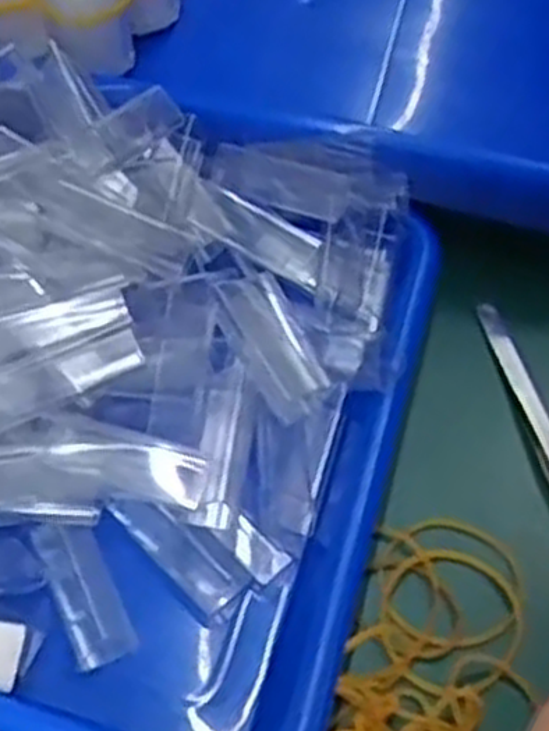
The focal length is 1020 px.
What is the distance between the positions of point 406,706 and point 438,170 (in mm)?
210

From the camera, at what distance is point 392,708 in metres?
0.324

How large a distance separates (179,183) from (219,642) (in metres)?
0.176

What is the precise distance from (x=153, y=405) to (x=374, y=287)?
10.8cm

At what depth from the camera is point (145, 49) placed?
49.6cm

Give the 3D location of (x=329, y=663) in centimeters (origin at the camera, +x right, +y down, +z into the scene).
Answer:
(1.6, 8.7, 31.1)

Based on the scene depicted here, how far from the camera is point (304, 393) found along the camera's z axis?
36.7 centimetres

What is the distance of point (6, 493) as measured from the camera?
336 millimetres

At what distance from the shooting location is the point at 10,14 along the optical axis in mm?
451

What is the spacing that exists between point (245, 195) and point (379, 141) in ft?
0.197

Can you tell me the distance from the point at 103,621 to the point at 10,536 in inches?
1.65

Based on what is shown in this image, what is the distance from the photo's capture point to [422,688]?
33.4 centimetres

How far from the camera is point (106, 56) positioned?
462mm

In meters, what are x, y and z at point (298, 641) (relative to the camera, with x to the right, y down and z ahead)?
(0.007, 0.085, 0.328)

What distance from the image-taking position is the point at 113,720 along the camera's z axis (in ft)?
1.033

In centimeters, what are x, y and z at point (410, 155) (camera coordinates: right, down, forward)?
(5.6, -8.8, 42.1)

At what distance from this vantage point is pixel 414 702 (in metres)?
0.331
